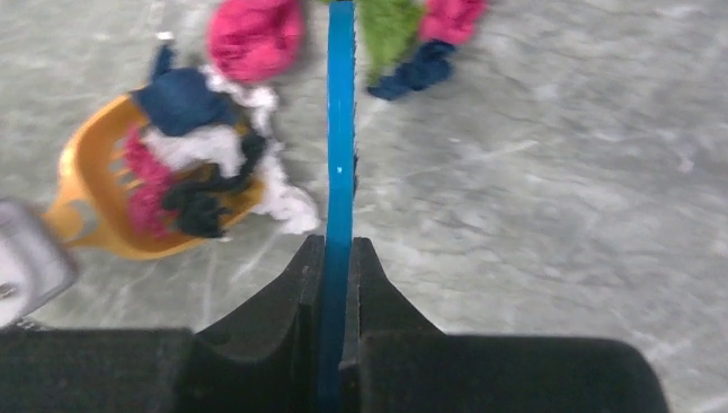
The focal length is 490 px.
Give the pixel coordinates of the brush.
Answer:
(339, 106)

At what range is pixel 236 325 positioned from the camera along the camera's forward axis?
0.266 feet

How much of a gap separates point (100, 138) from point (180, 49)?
7.8 centimetres

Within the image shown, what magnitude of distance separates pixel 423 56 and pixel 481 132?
0.058 metres

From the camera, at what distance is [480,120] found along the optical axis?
29.1cm

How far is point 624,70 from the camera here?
26.9 centimetres

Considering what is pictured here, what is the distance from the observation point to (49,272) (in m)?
0.182

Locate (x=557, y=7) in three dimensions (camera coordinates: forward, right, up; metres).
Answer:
(0.267, 0.108, 0.111)

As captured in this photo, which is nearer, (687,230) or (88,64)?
(687,230)

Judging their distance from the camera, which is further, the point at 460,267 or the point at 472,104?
the point at 460,267

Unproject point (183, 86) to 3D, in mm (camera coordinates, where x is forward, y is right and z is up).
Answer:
(302, -114, 76)

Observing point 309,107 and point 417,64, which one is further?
point 309,107

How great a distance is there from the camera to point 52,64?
0.339 metres

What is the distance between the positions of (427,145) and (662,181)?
135mm

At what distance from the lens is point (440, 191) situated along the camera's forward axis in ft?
1.006

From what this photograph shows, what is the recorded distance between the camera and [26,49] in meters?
0.340

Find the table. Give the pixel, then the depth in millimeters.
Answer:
[571,198], 292 millimeters

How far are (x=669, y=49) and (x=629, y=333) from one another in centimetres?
16.9

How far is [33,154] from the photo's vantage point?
36.1 centimetres
